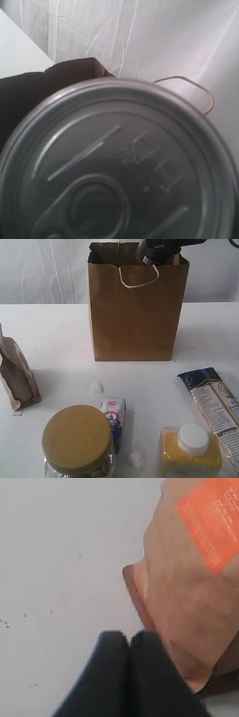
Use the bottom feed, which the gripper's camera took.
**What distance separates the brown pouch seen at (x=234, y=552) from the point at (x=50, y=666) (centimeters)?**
About 14.5 centimeters.

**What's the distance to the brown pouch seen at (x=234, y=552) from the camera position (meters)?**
About 0.329 meters.

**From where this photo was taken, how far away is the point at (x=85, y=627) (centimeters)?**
About 40.6 centimeters.

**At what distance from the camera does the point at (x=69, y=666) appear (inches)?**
About 14.9 inches.

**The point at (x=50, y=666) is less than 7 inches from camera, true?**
No.

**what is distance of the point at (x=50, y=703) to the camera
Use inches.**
About 14.0 inches.

